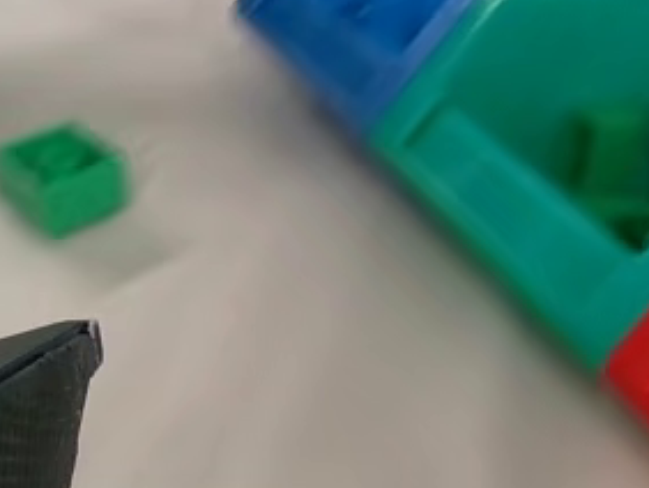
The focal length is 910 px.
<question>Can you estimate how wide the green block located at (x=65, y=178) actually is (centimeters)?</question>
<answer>3.9 centimeters</answer>
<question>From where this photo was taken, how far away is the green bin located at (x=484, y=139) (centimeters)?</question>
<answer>26.8 centimeters</answer>
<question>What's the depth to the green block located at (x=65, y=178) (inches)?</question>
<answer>10.9 inches</answer>
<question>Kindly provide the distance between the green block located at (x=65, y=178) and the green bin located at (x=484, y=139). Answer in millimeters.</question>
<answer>127 millimeters</answer>
